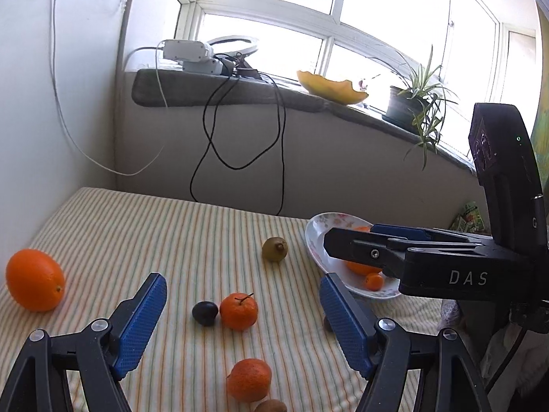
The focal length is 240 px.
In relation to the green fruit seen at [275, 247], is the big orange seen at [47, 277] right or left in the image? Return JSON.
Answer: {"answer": "left"}
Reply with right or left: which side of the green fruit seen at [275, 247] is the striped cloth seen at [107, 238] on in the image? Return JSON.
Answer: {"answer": "left"}
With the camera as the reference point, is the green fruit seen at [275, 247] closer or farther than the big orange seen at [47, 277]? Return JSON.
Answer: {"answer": "farther"}
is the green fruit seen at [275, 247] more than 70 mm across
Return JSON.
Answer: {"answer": false}
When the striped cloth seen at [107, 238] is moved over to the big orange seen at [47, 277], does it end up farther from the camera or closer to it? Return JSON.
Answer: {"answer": "closer"}
